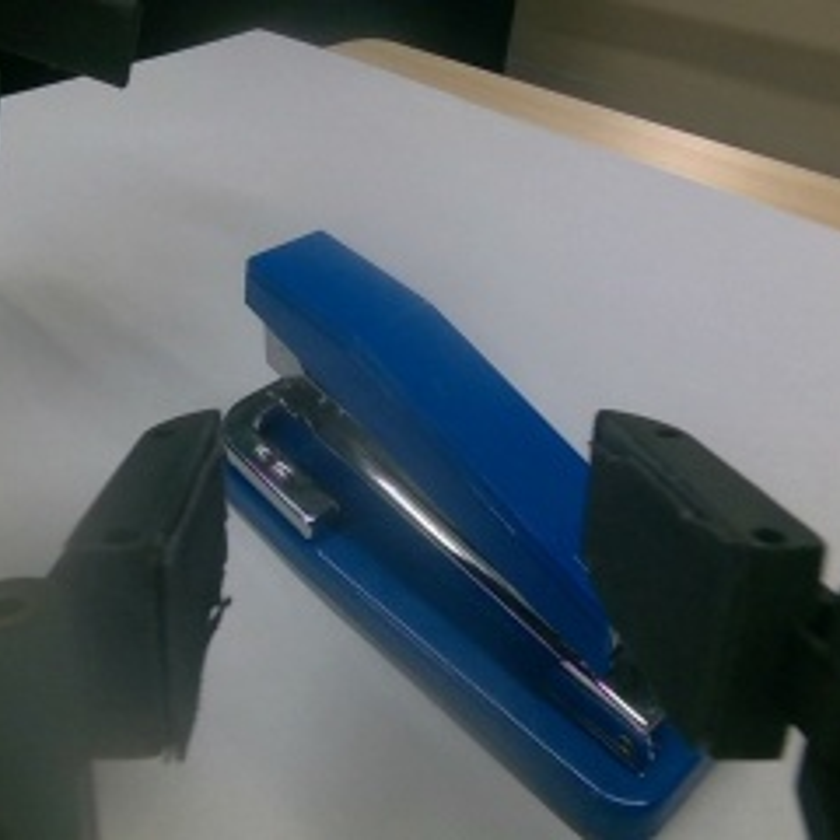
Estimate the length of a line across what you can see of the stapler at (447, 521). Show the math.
Physical size ≈ 12.7 cm
Edges: (269, 343), (698, 771)
Apparent size = √((698 − 269)² + (771 − 343)²) = 606 px
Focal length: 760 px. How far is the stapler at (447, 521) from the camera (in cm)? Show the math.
Depth = focal length × physical size / apparent size = 760 × 12.7 / 606 = 15.9 cm
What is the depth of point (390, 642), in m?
0.160
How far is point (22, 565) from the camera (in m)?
0.184
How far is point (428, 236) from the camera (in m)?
0.301
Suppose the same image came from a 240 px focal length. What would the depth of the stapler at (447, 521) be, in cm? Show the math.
Depth = focal length × physical size / apparent size = 240 × 12.7 / 606 = 5.0 cm
